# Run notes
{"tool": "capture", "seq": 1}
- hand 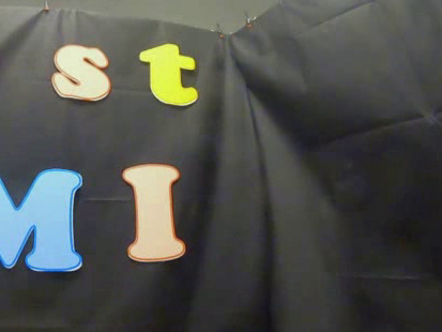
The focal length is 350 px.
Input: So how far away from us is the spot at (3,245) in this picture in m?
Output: 0.709 metres
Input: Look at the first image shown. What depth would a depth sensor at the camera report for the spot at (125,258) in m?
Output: 0.866 metres
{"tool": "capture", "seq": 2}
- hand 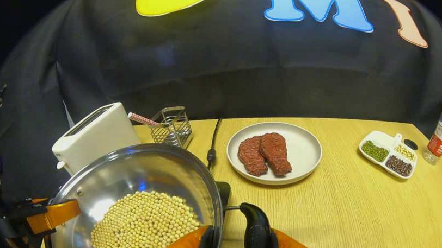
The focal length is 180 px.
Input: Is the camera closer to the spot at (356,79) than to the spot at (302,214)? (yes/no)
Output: no
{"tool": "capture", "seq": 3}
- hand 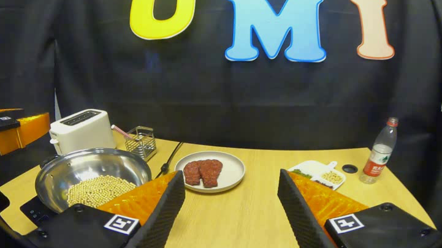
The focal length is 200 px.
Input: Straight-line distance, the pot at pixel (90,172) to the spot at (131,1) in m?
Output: 0.749 metres
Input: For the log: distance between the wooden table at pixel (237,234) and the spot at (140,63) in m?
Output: 0.746 metres
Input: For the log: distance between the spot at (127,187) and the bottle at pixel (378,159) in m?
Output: 0.605 metres
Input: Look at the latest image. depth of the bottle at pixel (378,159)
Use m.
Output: 0.393 metres
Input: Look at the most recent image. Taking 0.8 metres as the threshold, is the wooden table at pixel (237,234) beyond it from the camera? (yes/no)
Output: no
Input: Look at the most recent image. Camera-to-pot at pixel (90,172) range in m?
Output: 0.387 metres
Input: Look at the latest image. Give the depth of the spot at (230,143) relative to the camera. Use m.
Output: 0.769 metres
